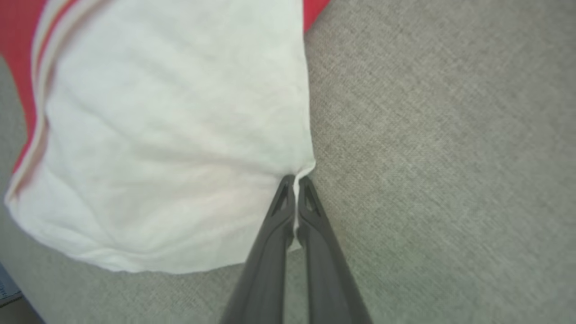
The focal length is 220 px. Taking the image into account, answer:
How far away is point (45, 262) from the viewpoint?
0.13 meters

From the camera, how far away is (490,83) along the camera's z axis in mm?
96

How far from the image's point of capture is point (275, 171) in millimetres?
101

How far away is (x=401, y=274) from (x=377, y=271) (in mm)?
10

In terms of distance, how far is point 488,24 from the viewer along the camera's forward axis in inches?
3.82

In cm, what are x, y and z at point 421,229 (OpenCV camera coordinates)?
(6.0, 3.1, 9.7)

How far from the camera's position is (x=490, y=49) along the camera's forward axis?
97mm

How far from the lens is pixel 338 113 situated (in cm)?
10.1

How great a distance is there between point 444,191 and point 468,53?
64 millimetres

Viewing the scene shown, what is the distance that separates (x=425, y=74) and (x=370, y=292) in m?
0.10

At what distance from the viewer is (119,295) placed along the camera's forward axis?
0.385ft

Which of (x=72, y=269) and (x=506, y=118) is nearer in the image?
(x=506, y=118)

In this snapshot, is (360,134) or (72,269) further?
(72,269)

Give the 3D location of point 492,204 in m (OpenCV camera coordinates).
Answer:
(0.091, 0.019, 0.095)

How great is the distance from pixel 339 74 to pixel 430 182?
0.06 m

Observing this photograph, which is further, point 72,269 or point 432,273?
point 72,269

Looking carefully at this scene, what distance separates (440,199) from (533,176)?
0.04 meters

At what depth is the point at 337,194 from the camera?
3.97 inches

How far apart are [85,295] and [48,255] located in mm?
34

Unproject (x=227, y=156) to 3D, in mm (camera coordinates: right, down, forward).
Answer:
(-27, -2, 101)

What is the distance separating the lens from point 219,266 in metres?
0.10
